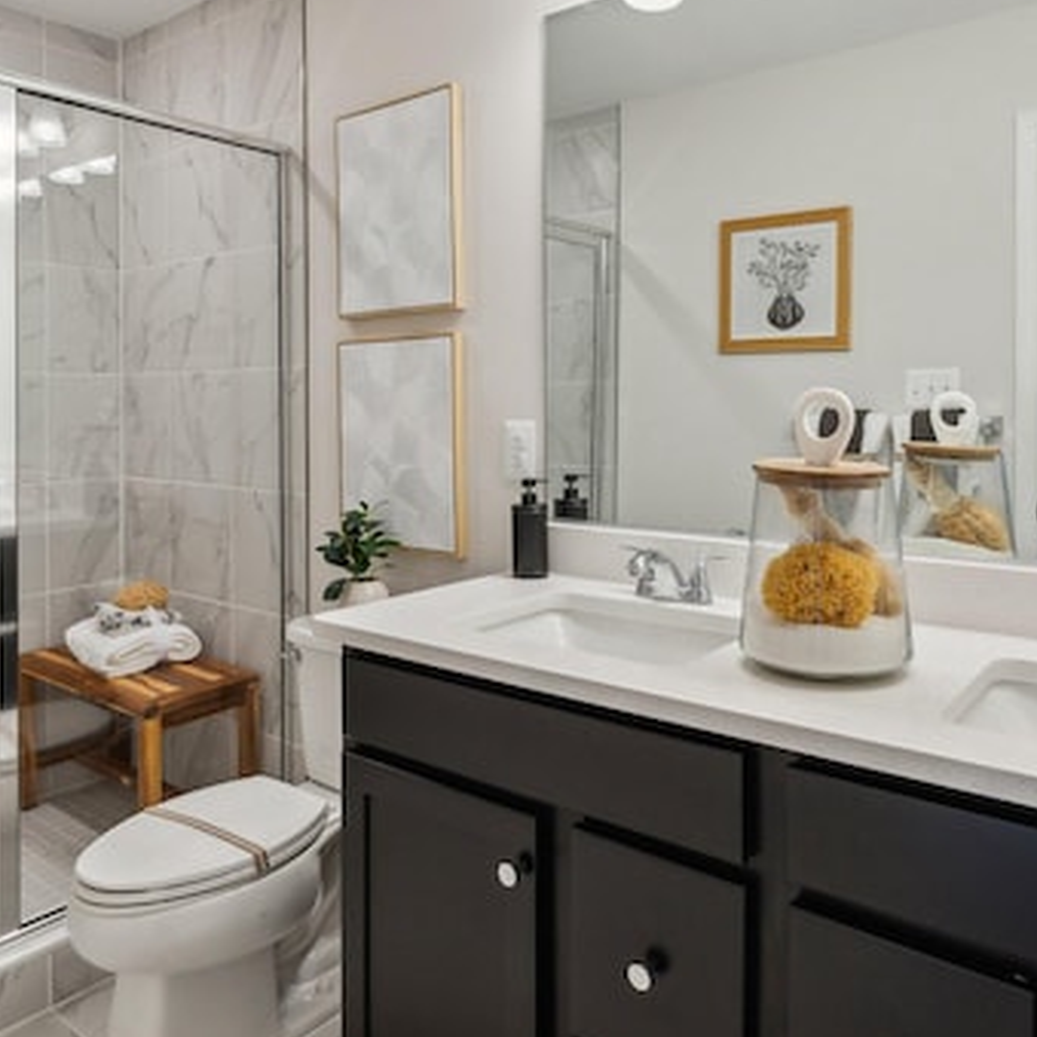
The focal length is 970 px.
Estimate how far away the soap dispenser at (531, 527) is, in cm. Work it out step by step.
Edges: (529, 476), (529, 579)
Real span: about 19.5 cm
Span in pixels = 579 - 476 = 103 px
Depth = focal length * real span / span in pixels = 970 * 19.5 / 103 = 183.6 cm
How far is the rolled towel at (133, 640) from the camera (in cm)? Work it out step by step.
Edges: (63, 640), (201, 640)
Real span: about 32.1 cm
Span in pixels = 201 - 63 = 138 px
Depth = focal length * real span / span in pixels = 970 * 32.1 / 138 = 225.6 cm
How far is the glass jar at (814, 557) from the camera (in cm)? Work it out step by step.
Edges: (842, 460), (842, 681)
Real span: about 27.4 cm
Span in pixels = 681 - 460 = 221 px
Depth = focal length * real span / span in pixels = 970 * 27.4 / 221 = 120.3 cm
